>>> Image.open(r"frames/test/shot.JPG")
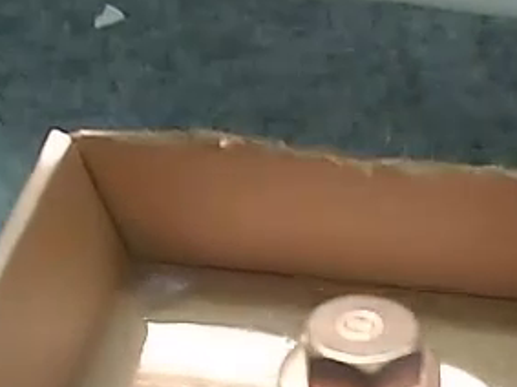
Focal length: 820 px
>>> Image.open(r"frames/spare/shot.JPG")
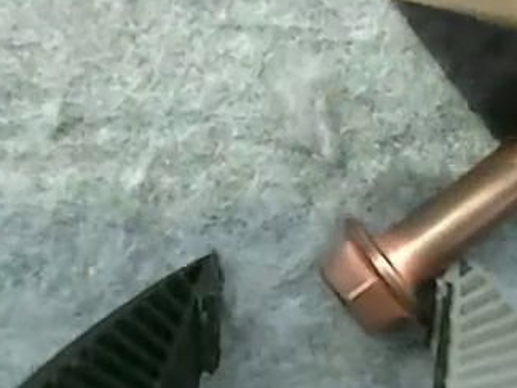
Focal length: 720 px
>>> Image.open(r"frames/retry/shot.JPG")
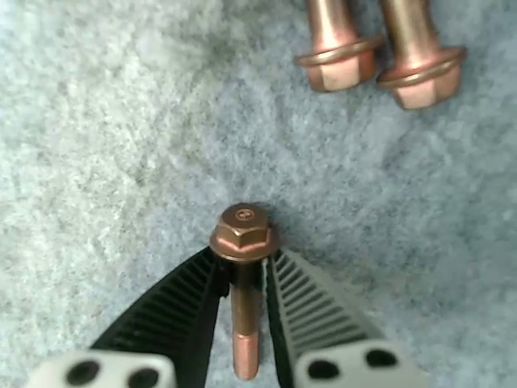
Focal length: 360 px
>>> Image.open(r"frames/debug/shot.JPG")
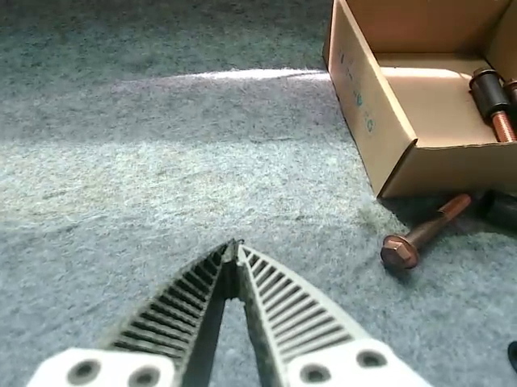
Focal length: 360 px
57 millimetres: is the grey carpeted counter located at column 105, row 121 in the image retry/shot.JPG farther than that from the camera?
Yes
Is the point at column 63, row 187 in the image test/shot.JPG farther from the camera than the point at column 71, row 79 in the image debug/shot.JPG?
No
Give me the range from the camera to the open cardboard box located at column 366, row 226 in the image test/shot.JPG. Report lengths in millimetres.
215
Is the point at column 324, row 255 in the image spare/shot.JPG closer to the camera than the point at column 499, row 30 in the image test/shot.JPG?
Yes
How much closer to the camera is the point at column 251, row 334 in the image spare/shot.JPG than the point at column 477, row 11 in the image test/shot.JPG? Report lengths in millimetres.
194
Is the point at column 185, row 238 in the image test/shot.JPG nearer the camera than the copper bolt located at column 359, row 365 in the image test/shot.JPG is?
No
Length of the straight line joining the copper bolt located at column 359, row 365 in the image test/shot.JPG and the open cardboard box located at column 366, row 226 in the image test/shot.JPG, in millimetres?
121
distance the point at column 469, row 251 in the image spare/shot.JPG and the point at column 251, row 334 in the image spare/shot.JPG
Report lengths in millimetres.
39
